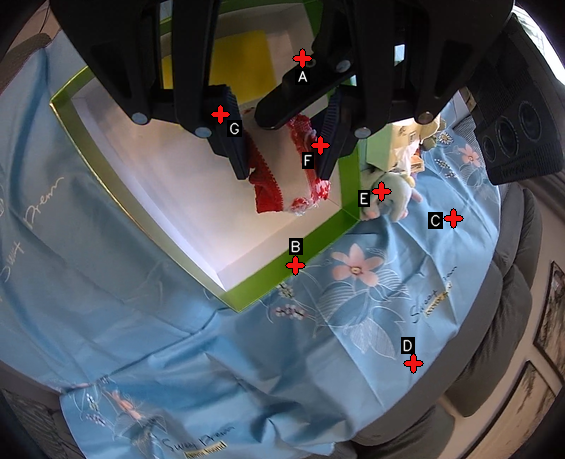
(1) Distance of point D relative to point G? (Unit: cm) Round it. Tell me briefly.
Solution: Around 45 cm.
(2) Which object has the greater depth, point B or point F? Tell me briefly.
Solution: Point B is farther.
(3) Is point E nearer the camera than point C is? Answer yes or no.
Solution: Yes.
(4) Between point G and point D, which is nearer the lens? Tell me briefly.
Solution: Point G is in front.
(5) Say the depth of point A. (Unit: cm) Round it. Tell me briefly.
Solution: Somewhere near 17 cm.
